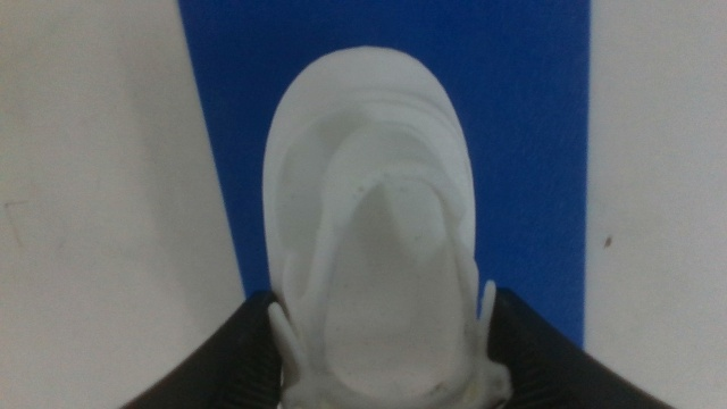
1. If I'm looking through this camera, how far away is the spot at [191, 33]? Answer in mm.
130
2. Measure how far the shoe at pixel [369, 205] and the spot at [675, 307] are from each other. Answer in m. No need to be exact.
0.10
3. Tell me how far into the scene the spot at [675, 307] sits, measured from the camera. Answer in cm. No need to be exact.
15
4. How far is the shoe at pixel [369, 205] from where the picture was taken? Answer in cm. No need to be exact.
12
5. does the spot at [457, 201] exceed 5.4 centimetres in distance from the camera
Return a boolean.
True
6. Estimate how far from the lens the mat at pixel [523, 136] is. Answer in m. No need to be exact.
0.13
